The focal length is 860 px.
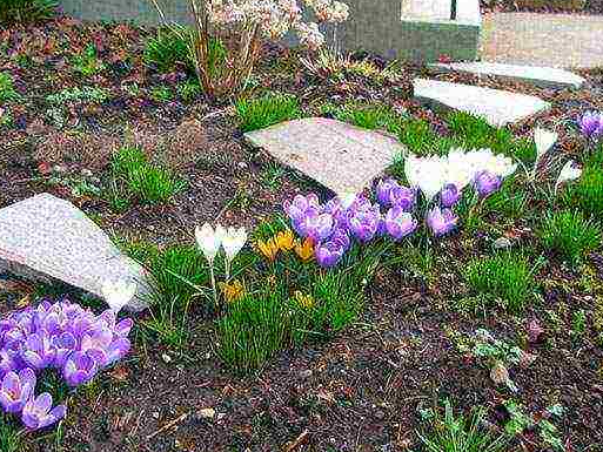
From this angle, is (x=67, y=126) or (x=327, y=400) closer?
(x=327, y=400)

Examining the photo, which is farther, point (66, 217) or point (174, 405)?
point (66, 217)

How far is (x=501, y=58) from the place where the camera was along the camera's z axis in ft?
19.2

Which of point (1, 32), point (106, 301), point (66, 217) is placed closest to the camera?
point (106, 301)

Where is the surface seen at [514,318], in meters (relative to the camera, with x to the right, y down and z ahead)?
(0.68, 0.30, 2.75)

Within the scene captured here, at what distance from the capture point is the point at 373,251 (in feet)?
9.32

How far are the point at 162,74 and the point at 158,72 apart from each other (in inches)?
2.7

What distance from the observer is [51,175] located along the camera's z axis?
3537 millimetres

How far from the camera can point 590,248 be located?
3.09m

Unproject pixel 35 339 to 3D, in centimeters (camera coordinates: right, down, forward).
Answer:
(-67, 29, 215)

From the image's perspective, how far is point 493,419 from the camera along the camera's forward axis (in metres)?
2.35

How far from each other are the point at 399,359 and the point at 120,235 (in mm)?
1189

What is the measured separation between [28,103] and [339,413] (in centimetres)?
267

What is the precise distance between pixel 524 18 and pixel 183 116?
3.75 m

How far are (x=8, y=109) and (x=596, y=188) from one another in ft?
9.02

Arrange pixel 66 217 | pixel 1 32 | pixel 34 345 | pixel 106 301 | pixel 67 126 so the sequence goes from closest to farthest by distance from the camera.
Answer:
pixel 34 345
pixel 106 301
pixel 66 217
pixel 67 126
pixel 1 32

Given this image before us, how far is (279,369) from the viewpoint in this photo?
8.12 feet

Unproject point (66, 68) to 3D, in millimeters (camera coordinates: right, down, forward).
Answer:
(-1315, -881, 4766)

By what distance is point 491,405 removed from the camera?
2.39 meters

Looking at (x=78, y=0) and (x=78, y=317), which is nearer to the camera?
(x=78, y=317)

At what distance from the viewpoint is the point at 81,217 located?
10.4 feet

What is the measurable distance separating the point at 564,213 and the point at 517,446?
46.3 inches

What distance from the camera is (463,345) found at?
8.58 feet
